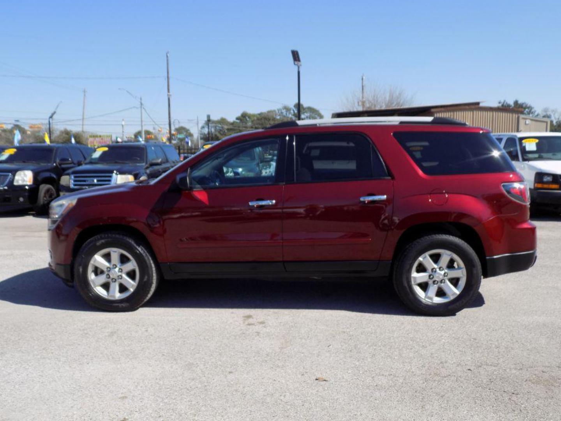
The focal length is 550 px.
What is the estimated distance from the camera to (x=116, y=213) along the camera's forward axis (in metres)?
5.46

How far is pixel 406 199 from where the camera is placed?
521 cm

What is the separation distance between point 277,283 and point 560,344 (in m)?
3.12

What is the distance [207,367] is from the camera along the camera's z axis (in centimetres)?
420

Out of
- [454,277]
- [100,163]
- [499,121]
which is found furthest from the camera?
[499,121]

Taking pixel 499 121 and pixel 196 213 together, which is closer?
pixel 196 213

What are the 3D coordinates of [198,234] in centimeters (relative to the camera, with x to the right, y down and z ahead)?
(-80, 23, 539)

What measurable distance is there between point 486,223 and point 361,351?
1.79m

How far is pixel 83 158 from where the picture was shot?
15797 mm

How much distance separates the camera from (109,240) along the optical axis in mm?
5453

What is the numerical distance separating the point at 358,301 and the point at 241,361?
1938mm

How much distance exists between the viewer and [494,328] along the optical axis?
498cm

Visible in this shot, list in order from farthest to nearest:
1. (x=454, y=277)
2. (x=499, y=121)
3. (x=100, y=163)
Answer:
(x=499, y=121) → (x=100, y=163) → (x=454, y=277)

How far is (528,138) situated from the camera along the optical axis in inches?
484

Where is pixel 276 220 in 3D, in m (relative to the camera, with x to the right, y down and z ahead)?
(-0.04, 0.09, 5.30)

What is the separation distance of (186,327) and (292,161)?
1.87m

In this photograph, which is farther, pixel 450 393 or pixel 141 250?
pixel 141 250

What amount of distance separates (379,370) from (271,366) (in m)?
0.81

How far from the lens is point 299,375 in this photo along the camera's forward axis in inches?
159

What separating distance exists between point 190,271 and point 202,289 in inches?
38.3

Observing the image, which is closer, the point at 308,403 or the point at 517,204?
the point at 308,403

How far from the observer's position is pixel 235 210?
5332 millimetres

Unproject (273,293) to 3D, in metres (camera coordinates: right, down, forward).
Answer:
(-0.08, 0.93, 6.20)
